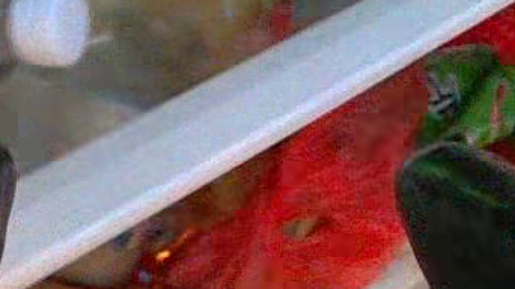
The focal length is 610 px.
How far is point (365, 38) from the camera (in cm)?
22.6
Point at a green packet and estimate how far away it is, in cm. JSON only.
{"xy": [485, 98], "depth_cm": 34.9}
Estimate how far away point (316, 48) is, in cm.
22.3
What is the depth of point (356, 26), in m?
0.23
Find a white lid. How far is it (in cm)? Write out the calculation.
Position in the image: (47, 9)
Endpoints: (8, 24), (89, 24)
Apparent size = 89 - 8 = 81 px
Actual size ≈ 2.9 cm
Depth = focal length × actual size / apparent size = 610 × 2.9 / 81 = 21.8 cm
